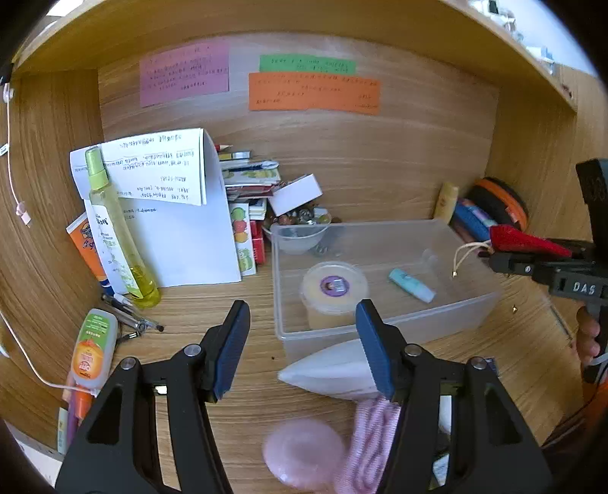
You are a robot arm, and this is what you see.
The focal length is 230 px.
1. Is the point at (242, 228) or the point at (484, 208) the nearer one?
a. the point at (242, 228) b. the point at (484, 208)
a
2. What's the z-distance of the point at (180, 69) from the camera?
a. 9 inches b. 7 inches
a
3. For this image, is the point at (165, 210) less than 7 inches away from the camera?
a. No b. Yes
a
4. distance from camera to the point at (225, 67)?
a. 10 inches b. 18 inches
a
5. How much distance lies between the point at (165, 210) and the point at (180, 69), point to point?
a. 9 inches b. 4 inches
a
6. i need the depth for the point at (268, 339)
a. 15 inches b. 22 inches c. 10 inches d. 34 inches
c
7. Estimate depth: the point at (273, 69).
a. 5 inches b. 10 inches
b
